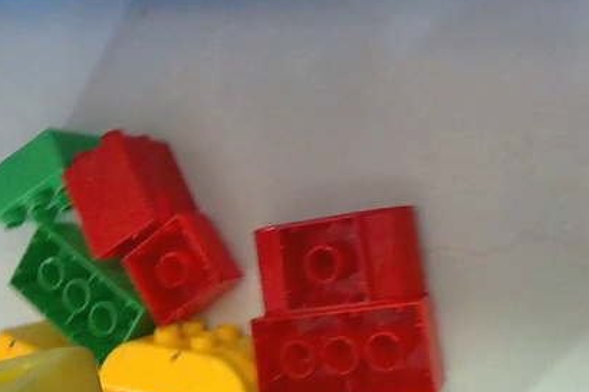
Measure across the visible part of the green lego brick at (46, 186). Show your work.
Physical size ≈ 3.1 cm
Endpoints: (20, 150), (63, 210)
Size in pixels = √((63 − 20)² + (210 − 150)²) = 74 px
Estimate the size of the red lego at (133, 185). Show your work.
Physical size ≈ 4.2 cm
Endpoints: (76, 211), (177, 166)
Size in pixels = √((177 − 76)² + (211 − 166)²) = 111 px
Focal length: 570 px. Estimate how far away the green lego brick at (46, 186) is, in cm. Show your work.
Depth = focal length × physical size ÷ size in pixels = 570 × 3.1 ÷ 74 = 23.9 cm
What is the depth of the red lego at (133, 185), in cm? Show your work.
Depth = focal length × physical size ÷ size in pixels = 570 × 4.2 ÷ 111 = 21.6 cm
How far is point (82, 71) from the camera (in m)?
0.26
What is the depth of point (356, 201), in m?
0.22
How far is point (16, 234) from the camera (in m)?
0.27
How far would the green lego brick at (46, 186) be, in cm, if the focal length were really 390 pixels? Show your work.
Depth = focal length × physical size ÷ size in pixels = 390 × 3.1 ÷ 74 = 16.3 cm
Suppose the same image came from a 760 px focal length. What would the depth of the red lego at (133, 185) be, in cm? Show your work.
Depth = focal length × physical size ÷ size in pixels = 760 × 4.2 ÷ 111 = 28.8 cm
